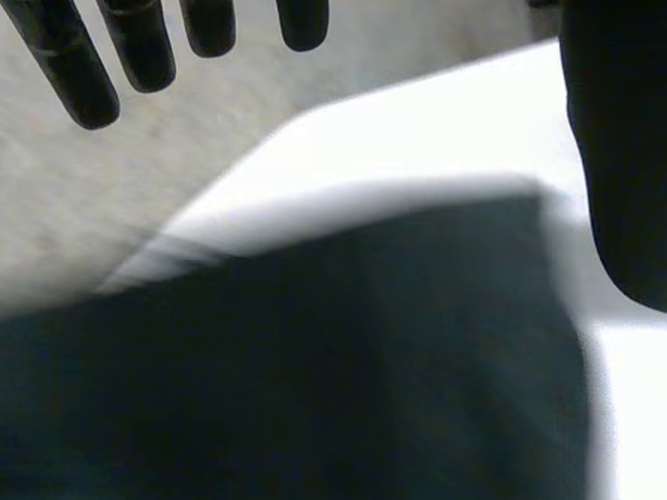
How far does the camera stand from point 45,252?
670mm

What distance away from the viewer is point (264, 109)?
90.6cm

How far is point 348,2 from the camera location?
3.425 ft

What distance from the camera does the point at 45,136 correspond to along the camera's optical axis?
0.672m

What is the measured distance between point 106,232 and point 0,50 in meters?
0.237

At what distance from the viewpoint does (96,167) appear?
28.14 inches

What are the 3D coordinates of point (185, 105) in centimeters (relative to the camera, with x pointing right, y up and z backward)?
(-20.6, 20.2, -80.7)

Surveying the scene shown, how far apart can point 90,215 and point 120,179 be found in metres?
0.061

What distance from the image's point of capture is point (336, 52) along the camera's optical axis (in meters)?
1.021

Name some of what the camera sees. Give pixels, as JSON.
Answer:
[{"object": "shorts", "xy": [284, 429]}]

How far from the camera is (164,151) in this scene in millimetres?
782

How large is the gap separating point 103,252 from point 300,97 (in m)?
0.419

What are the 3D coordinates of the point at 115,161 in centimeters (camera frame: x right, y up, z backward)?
(-27.7, 11.2, -73.2)

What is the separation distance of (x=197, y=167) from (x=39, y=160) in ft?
0.701

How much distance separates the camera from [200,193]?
0.817 meters
